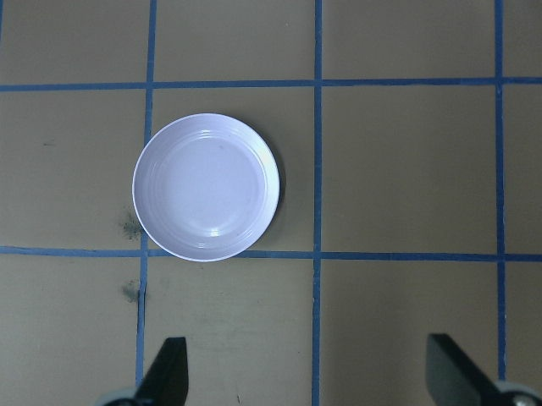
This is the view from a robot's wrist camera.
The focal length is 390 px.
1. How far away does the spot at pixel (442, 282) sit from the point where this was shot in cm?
50.7
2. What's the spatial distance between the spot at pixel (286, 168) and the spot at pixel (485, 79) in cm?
29.1
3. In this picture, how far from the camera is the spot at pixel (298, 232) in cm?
52.2
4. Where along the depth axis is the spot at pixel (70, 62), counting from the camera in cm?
55.5
